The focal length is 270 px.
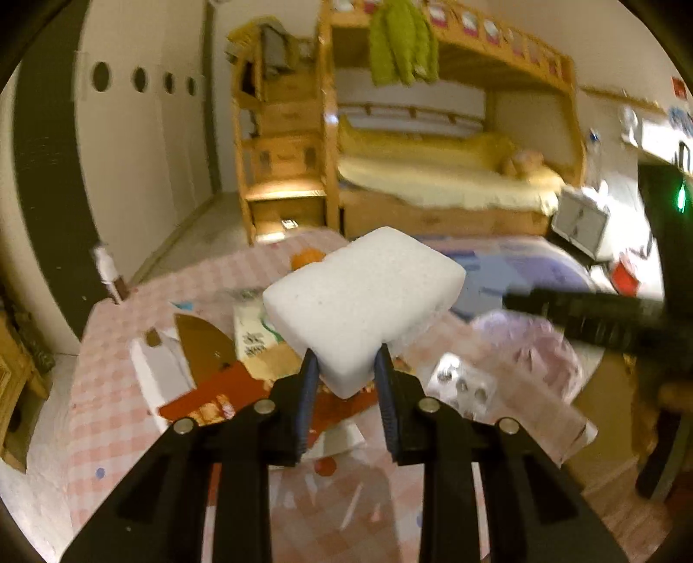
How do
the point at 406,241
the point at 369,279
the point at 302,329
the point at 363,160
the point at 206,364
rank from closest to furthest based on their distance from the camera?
1. the point at 302,329
2. the point at 369,279
3. the point at 406,241
4. the point at 206,364
5. the point at 363,160

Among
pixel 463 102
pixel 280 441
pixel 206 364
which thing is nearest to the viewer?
pixel 280 441

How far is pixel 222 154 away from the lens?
2.219 metres

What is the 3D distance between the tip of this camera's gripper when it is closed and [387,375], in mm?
43

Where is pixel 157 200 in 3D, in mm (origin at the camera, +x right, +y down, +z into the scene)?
(-1157, -565, 1271)

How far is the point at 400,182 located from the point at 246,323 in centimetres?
120.6

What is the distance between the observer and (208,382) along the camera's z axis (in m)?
0.168

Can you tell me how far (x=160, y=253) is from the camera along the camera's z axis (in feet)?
4.399

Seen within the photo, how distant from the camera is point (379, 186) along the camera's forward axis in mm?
1225

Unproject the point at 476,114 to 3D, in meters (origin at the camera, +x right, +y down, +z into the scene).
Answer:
(1.467, -2.002, 2.234)

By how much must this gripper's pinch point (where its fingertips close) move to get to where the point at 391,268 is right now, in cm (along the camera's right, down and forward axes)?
(2.5, -4.8, 1.3)

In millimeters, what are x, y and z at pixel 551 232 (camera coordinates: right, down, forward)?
(1500, -437, 1486)

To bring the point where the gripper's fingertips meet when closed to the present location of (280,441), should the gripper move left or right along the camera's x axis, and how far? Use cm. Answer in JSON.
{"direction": "left", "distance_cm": 1.7}

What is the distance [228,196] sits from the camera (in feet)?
7.479

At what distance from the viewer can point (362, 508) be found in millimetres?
126

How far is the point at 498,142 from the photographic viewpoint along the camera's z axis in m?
2.080

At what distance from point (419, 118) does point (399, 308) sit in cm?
288.7

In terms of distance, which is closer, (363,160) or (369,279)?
(369,279)

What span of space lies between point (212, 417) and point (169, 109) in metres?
2.003

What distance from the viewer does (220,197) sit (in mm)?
2306

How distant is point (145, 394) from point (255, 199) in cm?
124.5

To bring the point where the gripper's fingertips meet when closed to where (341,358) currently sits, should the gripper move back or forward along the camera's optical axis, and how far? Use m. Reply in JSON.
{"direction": "back", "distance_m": 0.024}

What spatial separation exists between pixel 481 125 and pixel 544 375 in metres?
3.032

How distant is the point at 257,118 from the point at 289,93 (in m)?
0.415

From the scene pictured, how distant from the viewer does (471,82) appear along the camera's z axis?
1.903 meters

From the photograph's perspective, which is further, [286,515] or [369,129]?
[369,129]

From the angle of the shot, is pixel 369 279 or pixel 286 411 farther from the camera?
pixel 369 279
